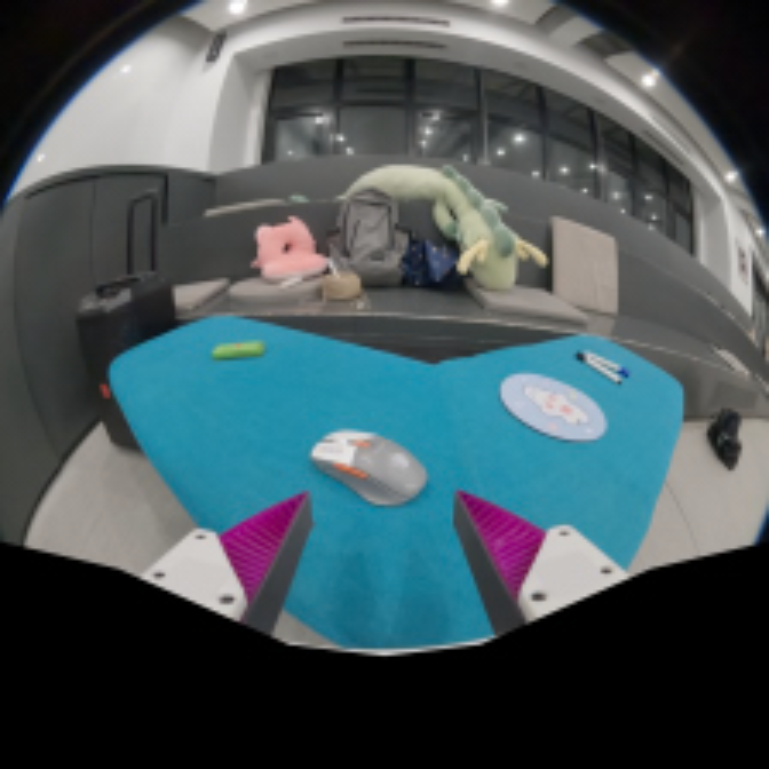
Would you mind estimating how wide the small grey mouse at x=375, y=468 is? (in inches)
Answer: About 2.4 inches.
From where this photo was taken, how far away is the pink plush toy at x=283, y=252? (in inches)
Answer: The depth is 47.8 inches.
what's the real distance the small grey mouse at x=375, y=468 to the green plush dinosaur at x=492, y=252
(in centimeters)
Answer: Best guess: 103.0 centimeters.
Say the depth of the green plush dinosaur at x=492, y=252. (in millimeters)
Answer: The green plush dinosaur at x=492, y=252 sits about 1022 millimeters away.
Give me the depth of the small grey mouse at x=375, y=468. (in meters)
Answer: 0.286 meters or so.
